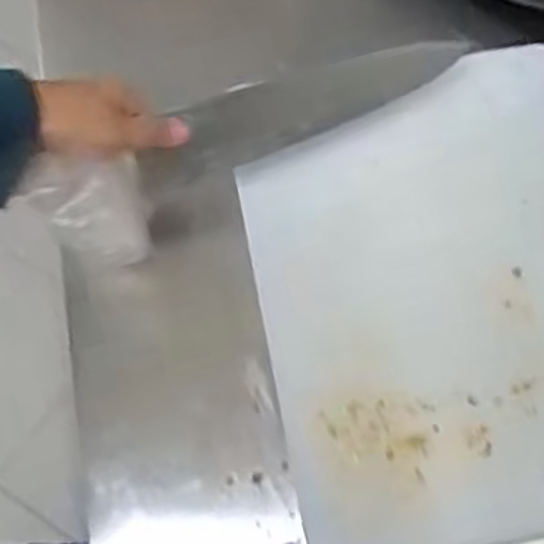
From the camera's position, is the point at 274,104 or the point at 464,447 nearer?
the point at 464,447

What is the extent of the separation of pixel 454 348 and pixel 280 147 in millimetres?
174

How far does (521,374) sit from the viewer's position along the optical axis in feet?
1.784

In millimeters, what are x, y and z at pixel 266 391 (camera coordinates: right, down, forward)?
(-3, 76, 558)

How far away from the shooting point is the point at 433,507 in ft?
1.674

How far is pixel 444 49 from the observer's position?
1.998 feet

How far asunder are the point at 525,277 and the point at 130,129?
0.872ft

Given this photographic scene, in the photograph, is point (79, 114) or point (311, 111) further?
point (311, 111)

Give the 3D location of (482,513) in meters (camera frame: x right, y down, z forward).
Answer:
(0.126, 0.145, 0.509)

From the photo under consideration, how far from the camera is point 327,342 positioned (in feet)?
1.826

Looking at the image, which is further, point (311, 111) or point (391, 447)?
point (311, 111)

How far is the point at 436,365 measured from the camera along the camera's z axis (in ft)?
1.801

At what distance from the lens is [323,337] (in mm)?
558

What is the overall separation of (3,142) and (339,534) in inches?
11.51

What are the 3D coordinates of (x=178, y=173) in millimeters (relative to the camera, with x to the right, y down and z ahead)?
(-60, -63, 585)

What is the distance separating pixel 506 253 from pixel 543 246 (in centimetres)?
2.6

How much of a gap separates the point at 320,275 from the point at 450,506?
0.546 feet

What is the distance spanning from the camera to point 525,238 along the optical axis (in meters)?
0.574

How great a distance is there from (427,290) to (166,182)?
18.4 cm

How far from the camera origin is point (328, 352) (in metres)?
0.555

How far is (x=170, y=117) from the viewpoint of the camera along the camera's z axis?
22.03 inches
